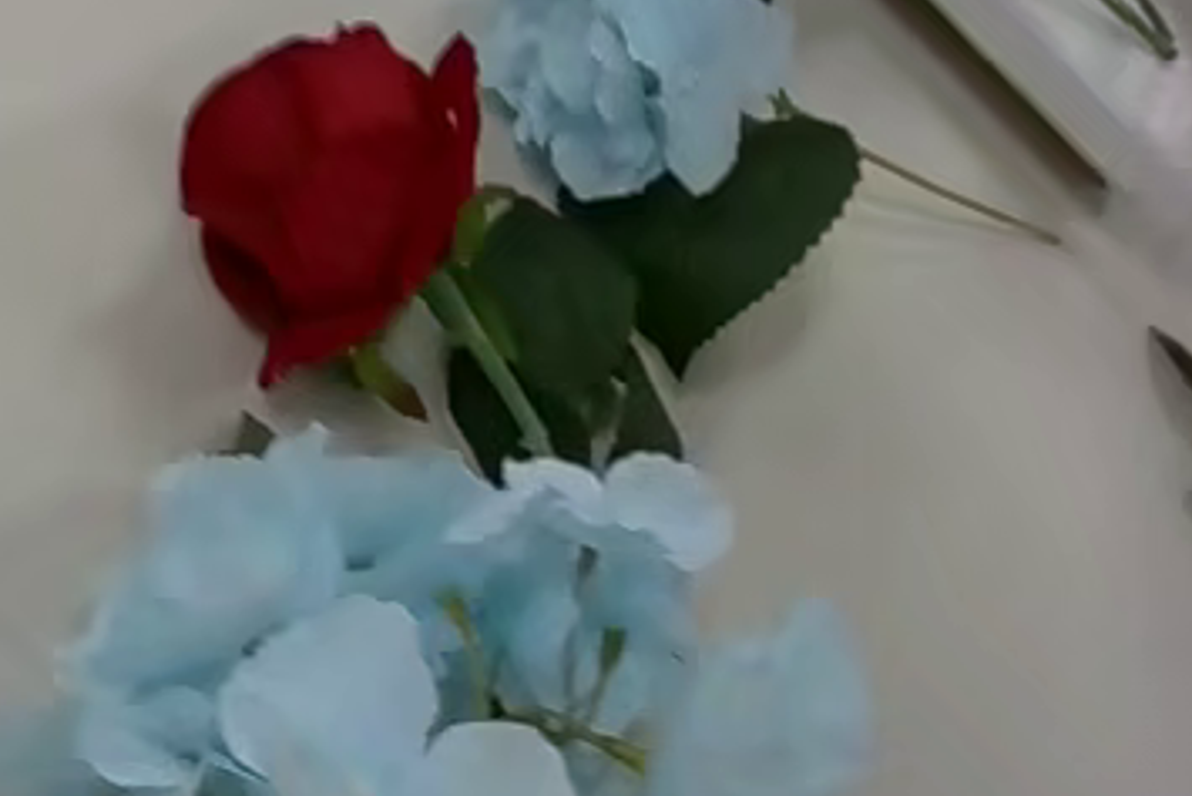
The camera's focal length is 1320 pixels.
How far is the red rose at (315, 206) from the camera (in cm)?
30.9
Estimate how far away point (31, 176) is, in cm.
32.0
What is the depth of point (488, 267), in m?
0.35
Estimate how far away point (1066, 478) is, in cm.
46.5
